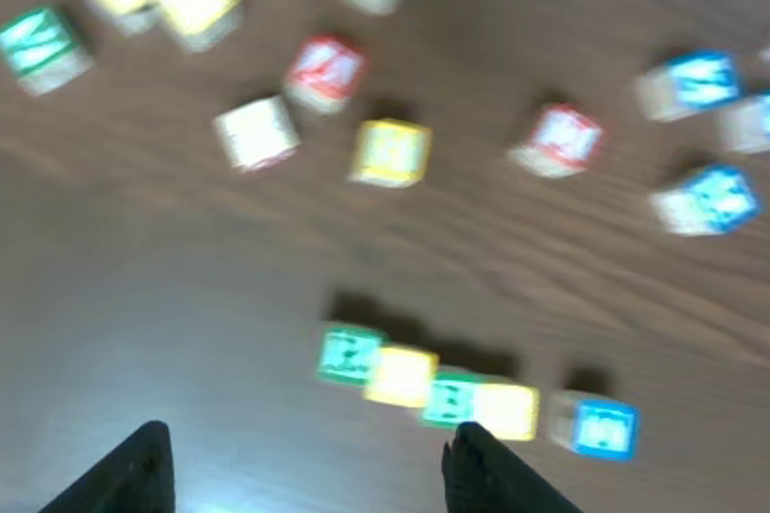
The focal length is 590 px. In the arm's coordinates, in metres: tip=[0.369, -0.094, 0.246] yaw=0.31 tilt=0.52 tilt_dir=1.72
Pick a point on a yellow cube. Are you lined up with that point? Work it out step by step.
Yellow cube: at (399, 384)
Going straight down, the gripper lands at: (264, 328)
Error right in the image ≈ 0.073 m
Error up in the image ≈ -0.028 m
Image right, in the arm's axes = (cos(yaw), sin(yaw)) = (cos(0.31), sin(0.31)) = (0.952, 0.305)
Image up, in the arm's axes = (-sin(yaw), cos(yaw)) = (-0.305, 0.952)
Move = error right × image right + error up × image up = 0.073 × (0.952, 0.305) + (-0.028) × (-0.305, 0.952) = (0.078, -0.004) m
Goal = tip + move = (0.369, -0.094) + (0.078, -0.004) = (0.447, -0.098) m
Length of the move = √(0.078² + (-0.004)²) = 0.078 m
Lined up (within 0.02 m)? 0.078 ≥ 0.02, so no
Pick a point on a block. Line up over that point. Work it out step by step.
Block: at (690, 86)
Going straight down, the gripper lands at: (264, 328)
Error right in the image ≈ 0.244 m
Error up in the image ≈ 0.145 m
Image right, in the arm's axes = (cos(yaw), sin(yaw)) = (cos(0.31), sin(0.31)) = (0.952, 0.305)
Image up, in the arm's axes = (-sin(yaw), cos(yaw)) = (-0.305, 0.952)
Move = error right × image right + error up × image up = 0.244 × (0.952, 0.305) + 0.145 × (-0.305, 0.952) = (0.188, 0.212) m
Goal = tip + move = (0.369, -0.094) + (0.188, 0.212) = (0.557, 0.118) m
Length of the move = √(0.188² + 0.212²) = 0.283 m
Lined up already (within 0.02 m)? 0.283 ≥ 0.02, so no
